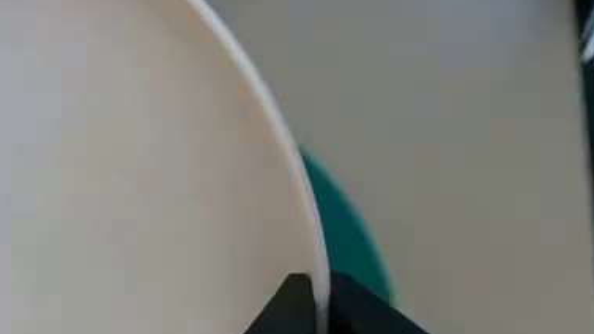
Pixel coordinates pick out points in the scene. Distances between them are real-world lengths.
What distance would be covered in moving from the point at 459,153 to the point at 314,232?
0.249 meters

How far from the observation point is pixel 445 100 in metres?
0.351

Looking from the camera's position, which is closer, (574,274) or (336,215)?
(336,215)

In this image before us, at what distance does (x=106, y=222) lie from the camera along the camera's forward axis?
126 mm

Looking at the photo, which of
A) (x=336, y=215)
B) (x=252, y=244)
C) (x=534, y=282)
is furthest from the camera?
(x=534, y=282)

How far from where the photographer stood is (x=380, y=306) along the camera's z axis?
87 mm

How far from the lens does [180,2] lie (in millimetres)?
109

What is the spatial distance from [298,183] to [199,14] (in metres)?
0.041

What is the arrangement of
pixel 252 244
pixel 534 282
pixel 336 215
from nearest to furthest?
pixel 252 244 → pixel 336 215 → pixel 534 282

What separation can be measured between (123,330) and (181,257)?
0.026 meters

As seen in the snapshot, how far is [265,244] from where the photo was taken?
113 mm

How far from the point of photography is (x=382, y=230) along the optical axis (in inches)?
11.28

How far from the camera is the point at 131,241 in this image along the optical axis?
0.124 meters

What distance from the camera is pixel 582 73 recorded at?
0.401 metres

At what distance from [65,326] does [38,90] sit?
0.201 feet

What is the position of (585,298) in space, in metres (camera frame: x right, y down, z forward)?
(0.165, 0.076, 0.296)

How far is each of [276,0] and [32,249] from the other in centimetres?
27.5

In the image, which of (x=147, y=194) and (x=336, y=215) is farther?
(x=336, y=215)

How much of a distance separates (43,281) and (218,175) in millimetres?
58

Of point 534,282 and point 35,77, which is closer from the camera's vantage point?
point 35,77

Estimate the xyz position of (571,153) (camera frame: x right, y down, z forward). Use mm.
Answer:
(183, -8, 354)

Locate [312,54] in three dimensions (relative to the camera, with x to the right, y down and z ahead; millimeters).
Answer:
(10, -74, 344)

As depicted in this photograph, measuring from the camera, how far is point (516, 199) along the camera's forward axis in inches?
12.64
